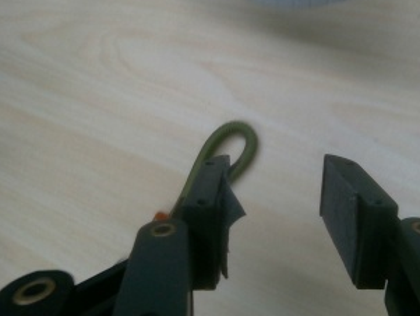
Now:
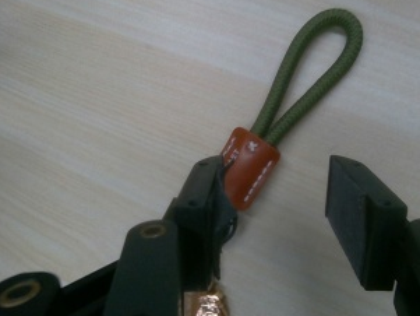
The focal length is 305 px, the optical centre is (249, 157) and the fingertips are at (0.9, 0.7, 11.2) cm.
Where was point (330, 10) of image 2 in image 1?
[234, 119]
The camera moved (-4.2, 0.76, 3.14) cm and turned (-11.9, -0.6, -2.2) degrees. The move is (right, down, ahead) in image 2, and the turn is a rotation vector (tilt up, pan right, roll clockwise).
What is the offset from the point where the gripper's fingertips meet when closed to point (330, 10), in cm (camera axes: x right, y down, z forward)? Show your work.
Match in image 1: (234, 119)
Lens distortion: small
Without the rotation = (234, 119) rotated by (11.9, 0.6, 2.2) degrees = (239, 51)
Shift in x = 239 - 330 = -91 px
Pixels from centre = 239 - 249 = -10 px
Depth = (focal length × move right - pixels from centre × move ahead) / shift = (305 × (-4.2) - (-10) × 3.14) / (-91) = (-1281 - (-31.4)) / (-91) = -1249.6 / (-91) = 13.7 cm
Right of the camera = (x - centre x) × depth / focal length = (330 - 249) × 13.7 / 305 = 3.6 cm
Down from the camera = (y - centre y) × depth / focal length = (10 - 157) × 13.7 / 305 = -6.6 cm
Offset = (right, down, depth) - fingertips = (3.6, -6.6, 13.7) - (0.9, 0.7, 11.2) = (2.7, -7.3, 2.5) cm
Would the fingertips close on that exact spot? no
